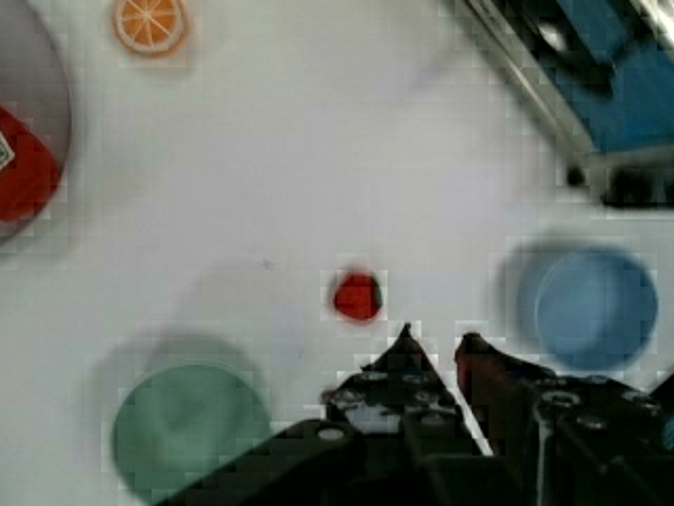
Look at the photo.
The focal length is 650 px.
what depth is the surface at (502, 266) at
(in centimeters) No need to be exact. 47 centimetres
I'm wondering how far the surface at (207, 355) is from the surface at (666, 220). (in centimeters) No need to be exact. 35 centimetres
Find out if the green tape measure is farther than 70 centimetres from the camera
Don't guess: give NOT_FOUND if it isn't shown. NOT_FOUND
Find a small red fruit and give the pixel. Don't guess: give NOT_FOUND if it isn't shown. (357, 294)
